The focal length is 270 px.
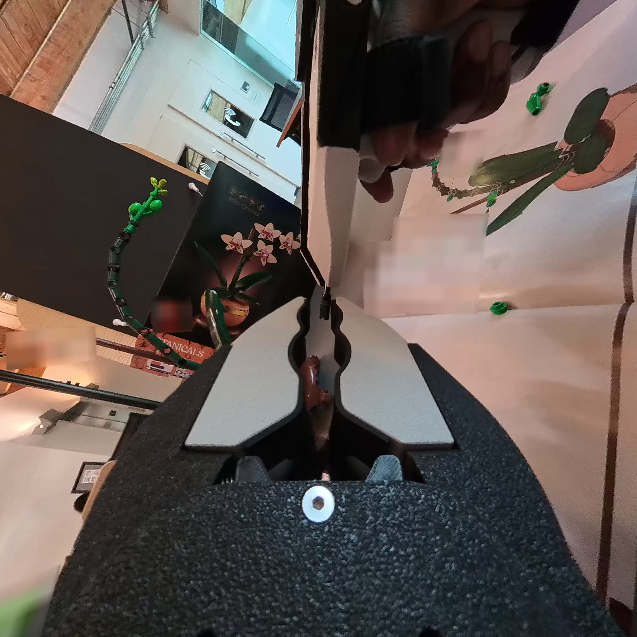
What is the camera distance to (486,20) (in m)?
0.103

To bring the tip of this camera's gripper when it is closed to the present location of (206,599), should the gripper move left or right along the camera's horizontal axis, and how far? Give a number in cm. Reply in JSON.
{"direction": "left", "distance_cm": 1.7}

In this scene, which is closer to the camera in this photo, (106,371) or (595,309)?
(595,309)

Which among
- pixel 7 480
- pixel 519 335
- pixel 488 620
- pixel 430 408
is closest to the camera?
pixel 488 620

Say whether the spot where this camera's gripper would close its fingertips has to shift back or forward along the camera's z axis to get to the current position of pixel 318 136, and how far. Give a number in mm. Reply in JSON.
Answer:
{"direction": "back", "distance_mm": 54}

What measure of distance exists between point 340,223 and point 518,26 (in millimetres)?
113

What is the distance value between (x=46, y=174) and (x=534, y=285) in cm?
64.4

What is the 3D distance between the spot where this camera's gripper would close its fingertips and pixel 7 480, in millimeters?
5247

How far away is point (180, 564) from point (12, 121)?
68.5 centimetres

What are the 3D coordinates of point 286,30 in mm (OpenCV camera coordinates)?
(-494, -4444, 4127)

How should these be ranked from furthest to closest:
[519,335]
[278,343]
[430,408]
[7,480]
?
[7,480] → [519,335] → [278,343] → [430,408]

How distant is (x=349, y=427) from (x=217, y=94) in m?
5.943

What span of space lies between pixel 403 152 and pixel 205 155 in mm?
5329

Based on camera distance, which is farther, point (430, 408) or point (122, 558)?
point (430, 408)

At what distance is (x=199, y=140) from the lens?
4.312 meters

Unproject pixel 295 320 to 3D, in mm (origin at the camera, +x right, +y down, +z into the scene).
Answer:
(-9, 1, 107)

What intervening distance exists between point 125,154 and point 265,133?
205.74 inches

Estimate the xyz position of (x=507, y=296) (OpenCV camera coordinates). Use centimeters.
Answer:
(10.3, -1.2, 14.6)

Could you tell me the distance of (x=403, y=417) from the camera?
70 mm

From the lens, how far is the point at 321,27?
0.078 meters

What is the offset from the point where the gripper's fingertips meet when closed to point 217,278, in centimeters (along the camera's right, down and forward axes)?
(-13.5, -4.4, 21.1)

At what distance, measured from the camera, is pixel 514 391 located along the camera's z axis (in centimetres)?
12.5

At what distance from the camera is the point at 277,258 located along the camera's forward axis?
0.389 m

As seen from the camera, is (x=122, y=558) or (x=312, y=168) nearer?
(x=122, y=558)

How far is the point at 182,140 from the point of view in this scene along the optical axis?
420.5 centimetres

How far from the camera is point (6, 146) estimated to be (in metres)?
0.414

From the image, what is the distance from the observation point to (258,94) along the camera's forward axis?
4671 millimetres
